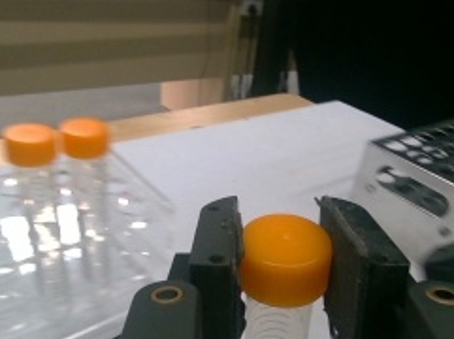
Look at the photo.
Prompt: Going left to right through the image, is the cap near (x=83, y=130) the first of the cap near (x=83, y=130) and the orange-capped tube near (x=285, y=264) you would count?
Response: yes

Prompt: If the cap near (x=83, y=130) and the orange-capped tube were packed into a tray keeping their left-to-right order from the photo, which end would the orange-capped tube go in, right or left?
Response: right

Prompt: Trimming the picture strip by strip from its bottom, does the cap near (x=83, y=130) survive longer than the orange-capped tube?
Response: yes

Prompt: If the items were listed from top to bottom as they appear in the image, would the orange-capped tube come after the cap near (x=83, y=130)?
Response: yes

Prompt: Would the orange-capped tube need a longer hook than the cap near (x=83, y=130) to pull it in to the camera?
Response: no

